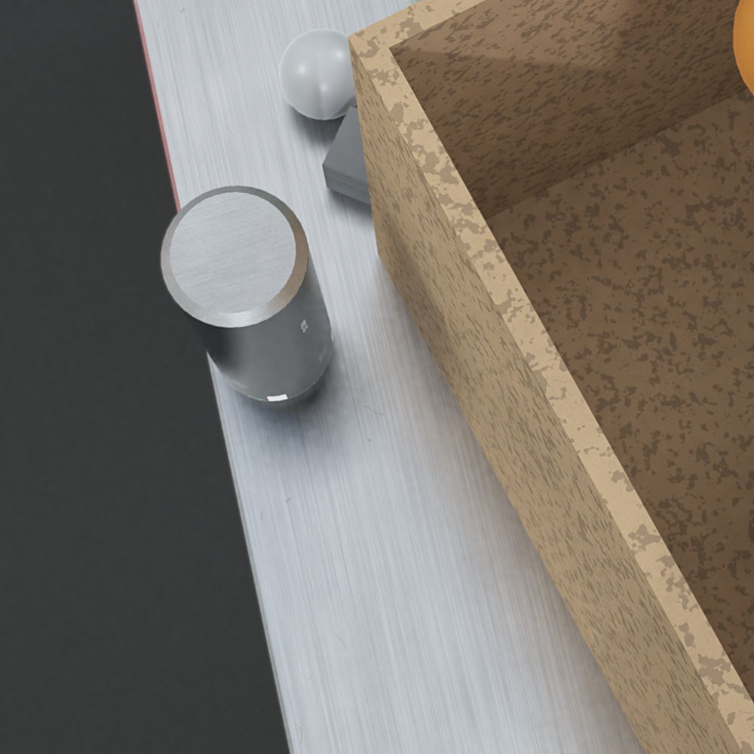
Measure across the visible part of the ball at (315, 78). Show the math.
Physical size ≈ 3.8 cm
Edge pixels: (310, 31), (321, 119)
Apparent size = √((321 - 310)² + (119 - 31)²) = 89 px
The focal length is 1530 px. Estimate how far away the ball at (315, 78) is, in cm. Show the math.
Distance = focal length · physical size / apparent size = 1530 · 3.8 / 89 = 65.3 cm
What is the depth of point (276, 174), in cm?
69.0
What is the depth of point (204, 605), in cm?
138.3
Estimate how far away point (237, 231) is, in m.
0.543
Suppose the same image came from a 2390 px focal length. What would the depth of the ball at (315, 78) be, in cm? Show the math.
Distance = focal length · physical size / apparent size = 2390 · 3.8 / 89 = 102.0 cm
